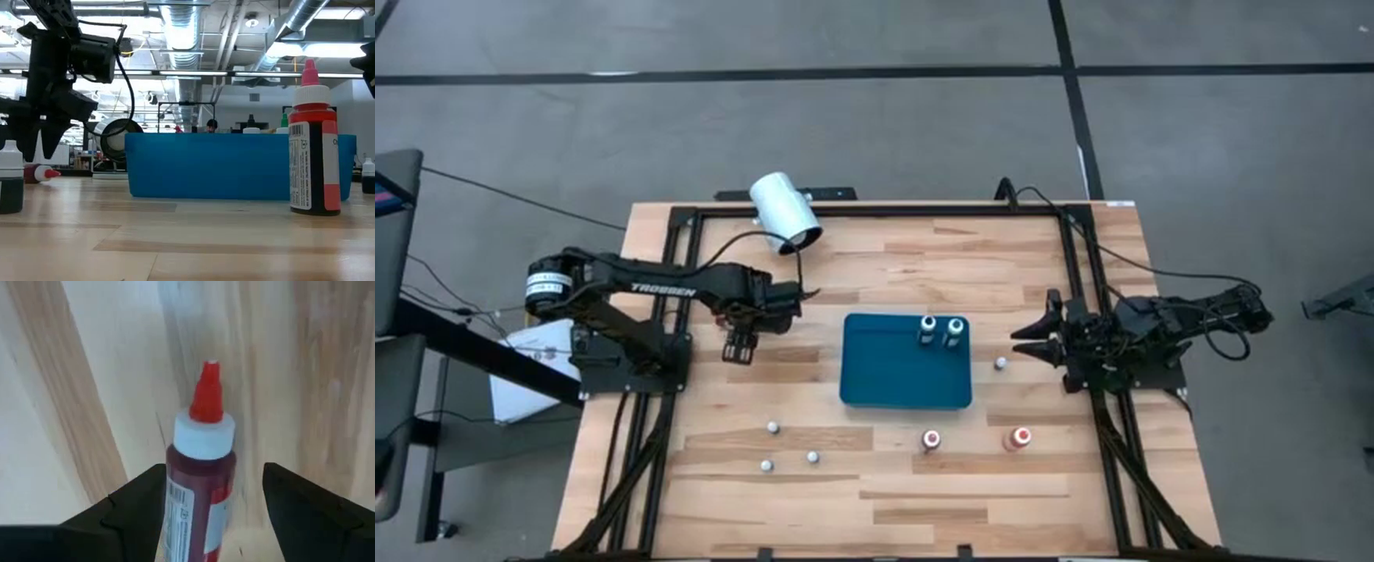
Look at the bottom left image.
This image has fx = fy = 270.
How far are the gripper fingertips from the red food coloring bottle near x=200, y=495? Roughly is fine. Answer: Around 1 cm to the red food coloring bottle near x=200, y=495.
